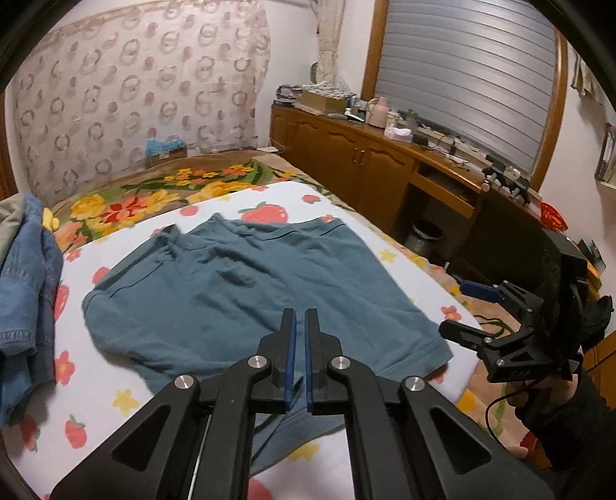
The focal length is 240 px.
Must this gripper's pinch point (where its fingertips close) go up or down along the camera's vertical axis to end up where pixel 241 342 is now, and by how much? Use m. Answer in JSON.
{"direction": "down", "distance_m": 0.043}

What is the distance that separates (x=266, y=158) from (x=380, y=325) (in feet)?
4.406

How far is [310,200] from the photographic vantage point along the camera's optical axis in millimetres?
441

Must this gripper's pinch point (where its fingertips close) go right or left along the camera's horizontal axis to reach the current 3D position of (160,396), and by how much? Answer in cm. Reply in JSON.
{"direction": "left", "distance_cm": 4.4}

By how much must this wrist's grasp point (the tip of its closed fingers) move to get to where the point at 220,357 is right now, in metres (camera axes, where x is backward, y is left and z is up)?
(-0.067, 0.075, -0.055)

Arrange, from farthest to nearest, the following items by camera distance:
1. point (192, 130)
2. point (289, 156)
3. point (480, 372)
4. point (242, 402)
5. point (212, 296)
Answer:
point (289, 156), point (192, 130), point (480, 372), point (212, 296), point (242, 402)

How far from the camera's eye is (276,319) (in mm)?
236

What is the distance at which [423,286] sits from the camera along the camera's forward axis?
1.024 ft

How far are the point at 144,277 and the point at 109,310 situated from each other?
0.212ft

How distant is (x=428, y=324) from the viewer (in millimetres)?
240

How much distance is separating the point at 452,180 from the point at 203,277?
4.496ft

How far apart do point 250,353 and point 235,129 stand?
6.900 feet

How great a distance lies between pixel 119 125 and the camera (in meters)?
1.197

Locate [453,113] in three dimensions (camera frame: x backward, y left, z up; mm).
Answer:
(-1133, -1022, 997)

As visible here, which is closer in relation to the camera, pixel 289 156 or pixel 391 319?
pixel 391 319

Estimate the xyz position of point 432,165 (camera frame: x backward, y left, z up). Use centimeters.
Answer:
(-106.8, -70.2, 51.3)

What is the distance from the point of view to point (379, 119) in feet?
4.687

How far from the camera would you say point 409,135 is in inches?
47.77

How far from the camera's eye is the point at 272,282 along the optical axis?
273mm

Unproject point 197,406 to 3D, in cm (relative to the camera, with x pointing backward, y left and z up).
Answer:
(-6.1, 3.4, -4.7)

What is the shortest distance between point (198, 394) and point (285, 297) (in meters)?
0.196

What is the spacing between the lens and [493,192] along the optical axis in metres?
0.598

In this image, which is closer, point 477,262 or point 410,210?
point 477,262

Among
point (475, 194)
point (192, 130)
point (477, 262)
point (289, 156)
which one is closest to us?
point (477, 262)

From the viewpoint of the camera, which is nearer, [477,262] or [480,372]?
[480,372]

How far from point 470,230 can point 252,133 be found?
191.9cm

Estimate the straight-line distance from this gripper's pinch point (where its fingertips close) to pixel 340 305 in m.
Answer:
0.139
